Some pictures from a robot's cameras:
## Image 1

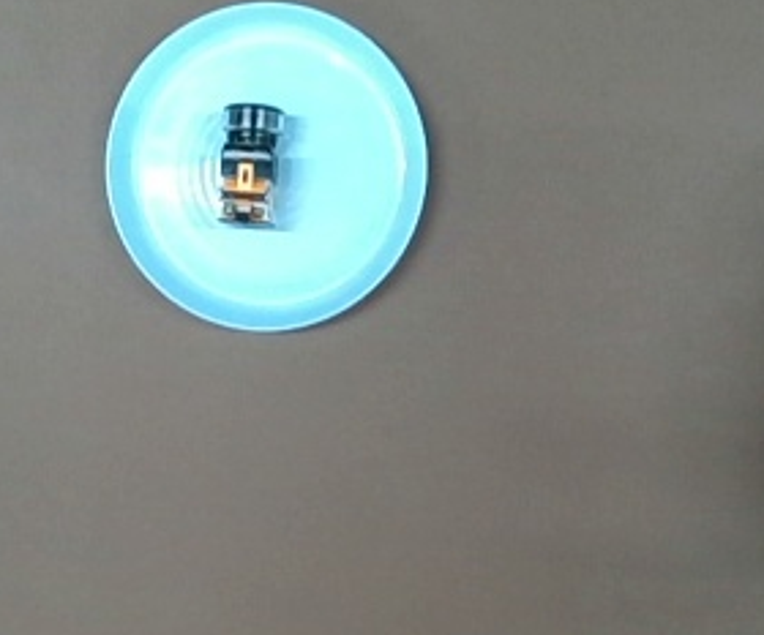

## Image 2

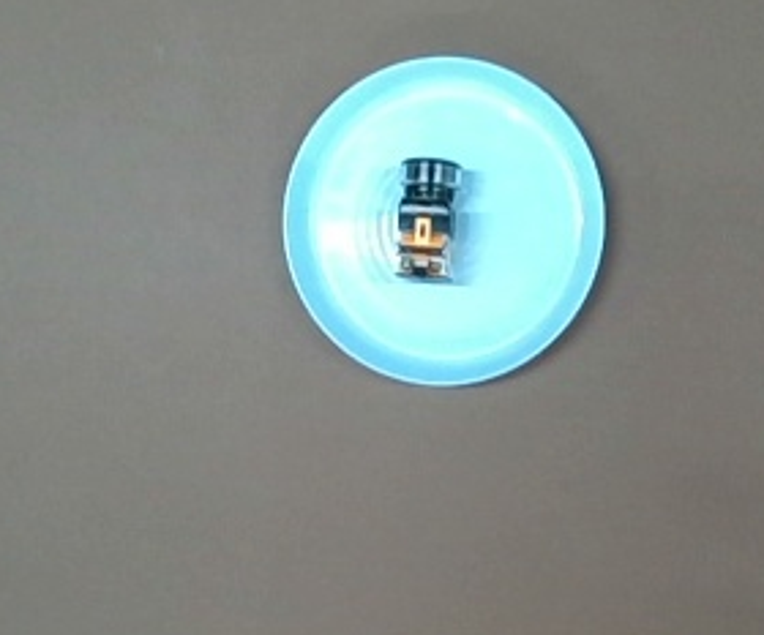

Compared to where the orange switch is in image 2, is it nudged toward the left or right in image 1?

Left

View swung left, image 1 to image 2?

Yes

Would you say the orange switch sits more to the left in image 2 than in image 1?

No

